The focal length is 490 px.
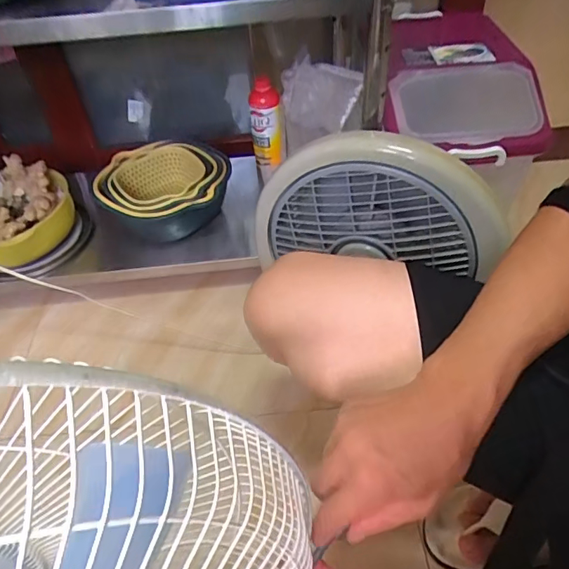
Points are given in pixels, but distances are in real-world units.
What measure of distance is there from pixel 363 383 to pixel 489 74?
62.6 cm

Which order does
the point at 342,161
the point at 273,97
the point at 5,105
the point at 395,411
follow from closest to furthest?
the point at 395,411, the point at 342,161, the point at 273,97, the point at 5,105

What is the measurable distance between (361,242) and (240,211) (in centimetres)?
35.1

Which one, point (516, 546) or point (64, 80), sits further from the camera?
point (64, 80)

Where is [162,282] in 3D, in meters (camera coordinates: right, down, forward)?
(-0.229, -0.003, 0.917)

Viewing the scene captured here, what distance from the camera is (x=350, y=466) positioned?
313 millimetres

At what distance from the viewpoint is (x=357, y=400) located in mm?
345

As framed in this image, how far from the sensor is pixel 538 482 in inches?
15.25

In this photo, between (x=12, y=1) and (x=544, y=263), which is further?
(x=12, y=1)

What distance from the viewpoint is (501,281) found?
0.35 m

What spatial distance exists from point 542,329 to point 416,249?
0.30m

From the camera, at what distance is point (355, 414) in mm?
332

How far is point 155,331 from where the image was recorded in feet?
2.88

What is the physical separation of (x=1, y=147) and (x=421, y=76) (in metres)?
0.98

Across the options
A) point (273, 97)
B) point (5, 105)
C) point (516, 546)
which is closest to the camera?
point (516, 546)

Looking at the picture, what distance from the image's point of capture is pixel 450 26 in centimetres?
91.4

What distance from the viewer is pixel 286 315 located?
448mm

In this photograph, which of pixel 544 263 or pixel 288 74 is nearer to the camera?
pixel 544 263

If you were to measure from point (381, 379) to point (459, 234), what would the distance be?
0.27 m

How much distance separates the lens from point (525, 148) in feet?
2.29

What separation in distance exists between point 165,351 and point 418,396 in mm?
612

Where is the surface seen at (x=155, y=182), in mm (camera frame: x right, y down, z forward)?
(-256, -202, 969)

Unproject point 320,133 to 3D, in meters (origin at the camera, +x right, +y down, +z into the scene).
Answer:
(0.067, -0.280, 0.901)
